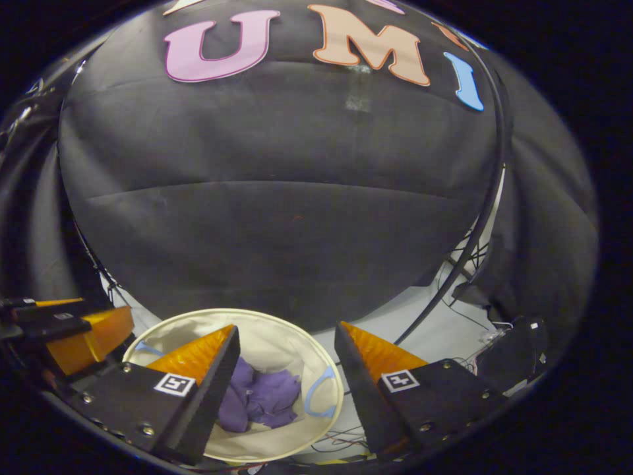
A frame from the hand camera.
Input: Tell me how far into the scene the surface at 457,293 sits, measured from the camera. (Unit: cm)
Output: The z-distance from the camera to the surface at 457,293 is 101.5 cm.
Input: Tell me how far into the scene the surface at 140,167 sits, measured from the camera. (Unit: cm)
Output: The z-distance from the camera to the surface at 140,167 is 32.6 cm.
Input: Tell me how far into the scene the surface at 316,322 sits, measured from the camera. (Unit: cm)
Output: The z-distance from the camera to the surface at 316,322 is 75.4 cm.
